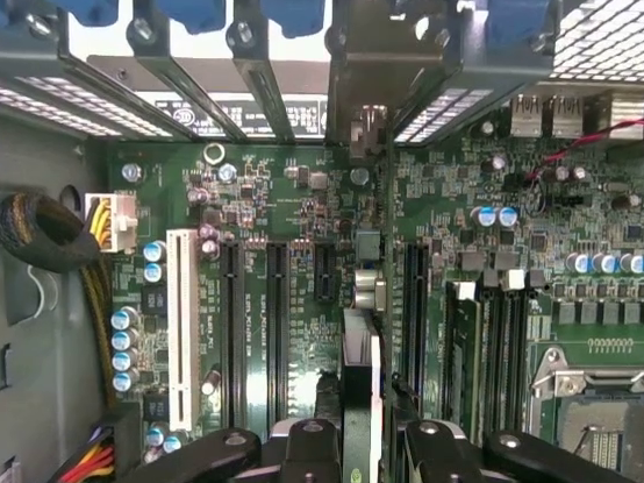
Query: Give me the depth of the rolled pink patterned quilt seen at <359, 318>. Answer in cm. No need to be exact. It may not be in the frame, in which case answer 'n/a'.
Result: n/a
Query: I'd like the distance from the camera to the motherboard seen at <295, 303>. Answer in cm. No need to be exact. It may not be in the frame, in which case answer 'n/a'.
Result: 21cm
